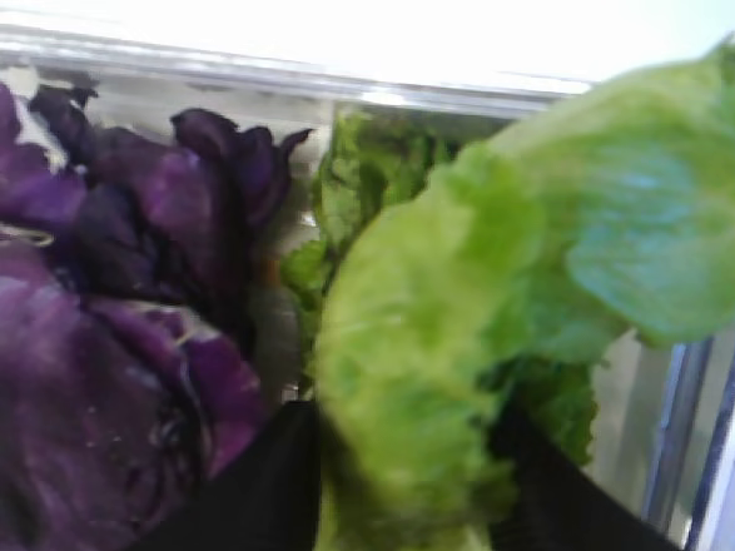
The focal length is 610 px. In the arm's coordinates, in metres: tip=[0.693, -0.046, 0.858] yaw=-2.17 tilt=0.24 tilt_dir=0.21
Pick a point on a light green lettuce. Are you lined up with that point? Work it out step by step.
Light green lettuce: pixel (426, 401)
Where the gripper would land: (403, 450)
Gap right in the image ≈ 0.009 m
Gap up in the image ≈ 0.023 m
Image right, in the arm's axes = (cos(yaw), sin(yaw)) = (cos(-2.17), sin(-2.17)) = (-0.564, -0.826)
Image up, in the arm's axes = (-sin(yaw), cos(yaw)) = (0.826, -0.564)
Move = gap right × image right + gap up × image up = 0.009 × (-0.564, -0.826) + 0.023 × (0.826, -0.564) = (0.014, -0.020) m
New position = tip + move = (0.693, -0.046) + (0.014, -0.020) = (0.707, -0.066) m
Length of the move = √(0.014² + (-0.020)²) = 0.024 m
Lined up (within 0.02 m)? 0.024 ≥ 0.02, so no
